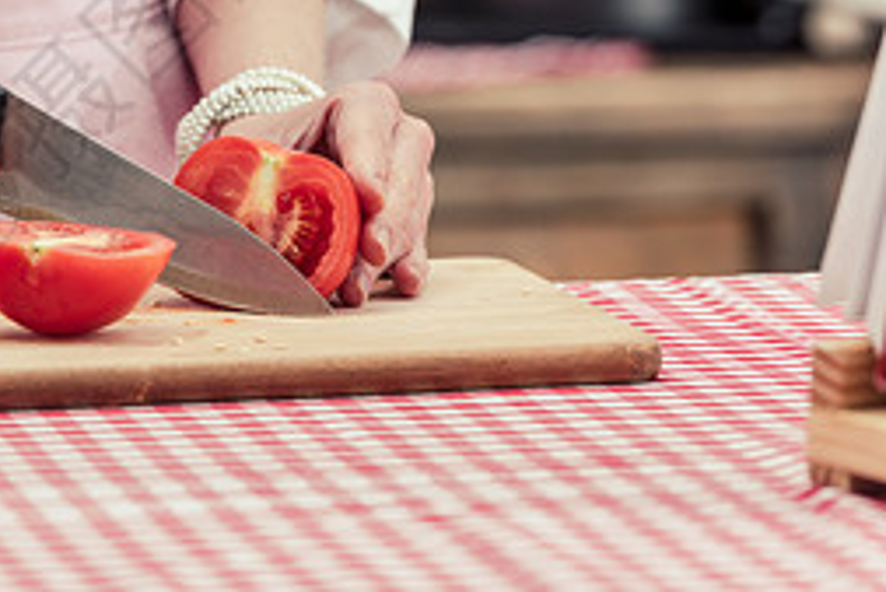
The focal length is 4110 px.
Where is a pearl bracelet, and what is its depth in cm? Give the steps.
Pixel: (243, 103)
Endpoints: (176, 134), (309, 78)
Size in pixels = √((309 - 176)² + (134 - 78)²) = 144 px
Real size ≈ 6.0 cm
Distance = focal length × real size / size in pixels = 4110 × 6.0 / 144 = 171.2 cm
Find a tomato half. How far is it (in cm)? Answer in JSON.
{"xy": [61, 271], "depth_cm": 149.2}
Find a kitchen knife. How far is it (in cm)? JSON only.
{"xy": [120, 201], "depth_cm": 157.8}
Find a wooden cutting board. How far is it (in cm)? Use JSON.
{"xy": [155, 345], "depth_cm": 150.4}
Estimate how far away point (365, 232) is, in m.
1.588
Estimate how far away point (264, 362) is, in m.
1.474
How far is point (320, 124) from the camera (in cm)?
165.7
